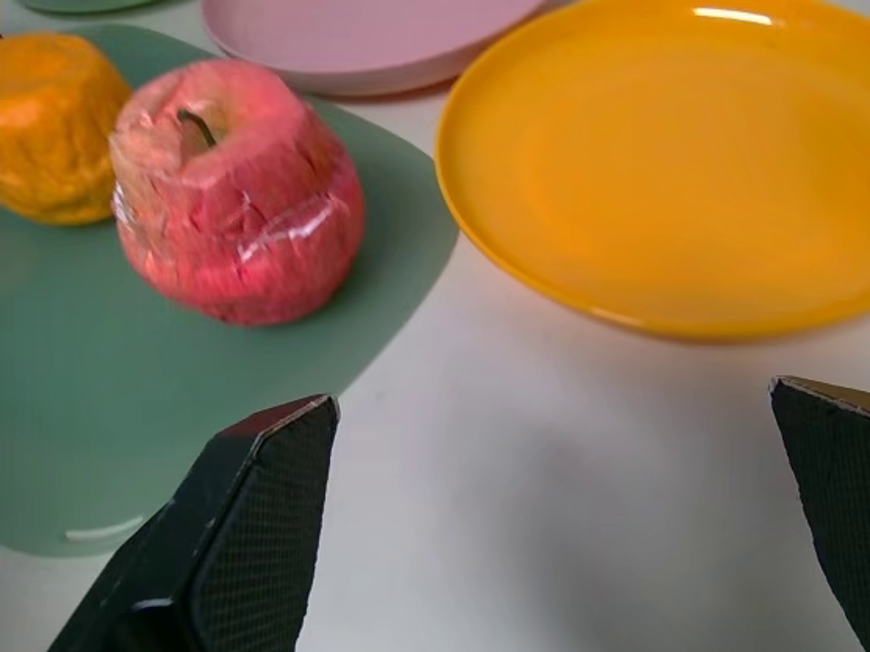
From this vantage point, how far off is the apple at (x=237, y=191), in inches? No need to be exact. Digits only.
7

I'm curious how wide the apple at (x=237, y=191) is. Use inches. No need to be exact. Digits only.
3

